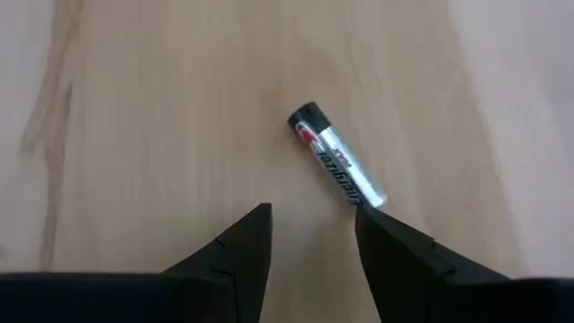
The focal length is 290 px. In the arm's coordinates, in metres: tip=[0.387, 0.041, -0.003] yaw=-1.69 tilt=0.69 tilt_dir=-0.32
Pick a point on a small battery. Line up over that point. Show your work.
Small battery: at (309, 124)
Spot straight below the gripper: (315, 213)
Offset right in the image ≈ -0.004 m
Offset up in the image ≈ 0.031 m
Image right, in the arm's axes = (cos(yaw), sin(yaw)) = (cos(-1.69), sin(-1.69)) = (-0.119, -0.993)
Image up, in the arm's axes = (-sin(yaw), cos(yaw)) = (0.993, -0.119)
Move = offset right × image right + offset up × image up = -0.004 × (-0.119, -0.993) + 0.031 × (0.993, -0.119) = (0.031, 0.000) m
Target = tip + move = (0.387, 0.041) + (0.031, 0.000) = (0.418, 0.041) m
Distance to move = √(0.031² + 0.000²) = 0.031 m
Lined up already (within 0.02 m)? 0.031 ≥ 0.02, so no
